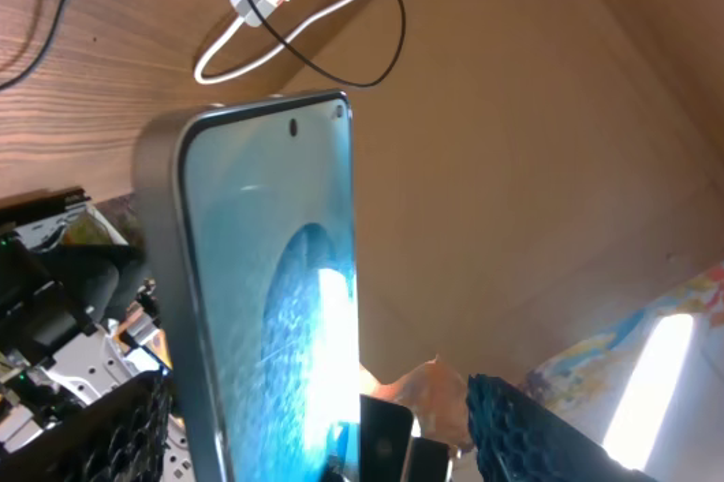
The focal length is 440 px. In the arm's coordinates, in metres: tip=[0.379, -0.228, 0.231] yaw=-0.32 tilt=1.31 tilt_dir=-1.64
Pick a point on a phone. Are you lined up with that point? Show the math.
Phone: at (246, 194)
Spot straight below the gripper: (294, 364)
Gap right in the picture ≈ 0.019 m (as if seen from straight overhead; perspective puts the point's pixel left of the landing spot)
Gap up in the picture ≈ 0.019 m
Picture right, in the arm's axes = (cos(yaw), sin(yaw)) = (cos(-0.32), sin(-0.32)) = (0.949, -0.315)
Picture up, in the arm's axes = (-sin(yaw), cos(yaw)) = (0.315, 0.949)
Move = gap right · picture right + gap up · picture up = 0.019 · (0.949, -0.315) + 0.019 · (0.315, 0.949) = (0.024, 0.012) m
New position = tip + move = (0.379, -0.228) + (0.024, 0.012) = (0.403, -0.216) m
Length of the move = √(0.024² + 0.012²) = 0.027 m
Lined up (within 0.02 m)? 0.027 ≥ 0.02, so no
